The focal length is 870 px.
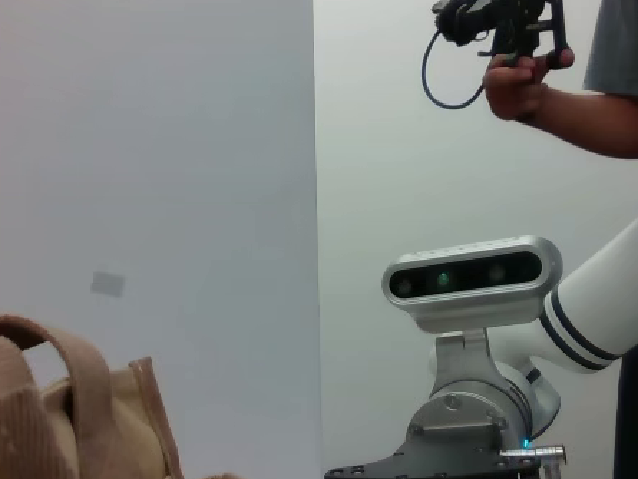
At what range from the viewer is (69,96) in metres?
0.885

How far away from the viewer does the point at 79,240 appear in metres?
0.874

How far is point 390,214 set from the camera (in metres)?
2.186

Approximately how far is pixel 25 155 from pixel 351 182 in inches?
54.08

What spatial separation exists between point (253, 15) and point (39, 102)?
0.237 m

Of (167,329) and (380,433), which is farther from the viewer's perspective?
(380,433)

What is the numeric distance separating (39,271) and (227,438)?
25.4 cm

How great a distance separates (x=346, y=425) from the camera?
7.060 feet

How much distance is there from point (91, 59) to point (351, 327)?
4.540 feet

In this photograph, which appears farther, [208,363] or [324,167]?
[324,167]

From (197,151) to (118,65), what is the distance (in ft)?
0.400

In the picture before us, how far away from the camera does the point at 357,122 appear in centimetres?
221.2

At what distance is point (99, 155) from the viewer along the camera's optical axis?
87.8 centimetres

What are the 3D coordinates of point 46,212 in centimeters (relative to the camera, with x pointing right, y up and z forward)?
(-27.8, 2.7, 87.8)

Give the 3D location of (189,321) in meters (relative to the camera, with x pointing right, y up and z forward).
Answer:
(-0.128, -0.082, 0.861)

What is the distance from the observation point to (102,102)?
882 mm

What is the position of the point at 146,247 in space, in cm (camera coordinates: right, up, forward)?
(-17.3, -0.8, 86.8)

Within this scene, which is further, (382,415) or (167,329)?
(382,415)

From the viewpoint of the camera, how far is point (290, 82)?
2.861 feet

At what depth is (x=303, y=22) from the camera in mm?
875

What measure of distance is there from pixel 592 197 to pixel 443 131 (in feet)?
1.261
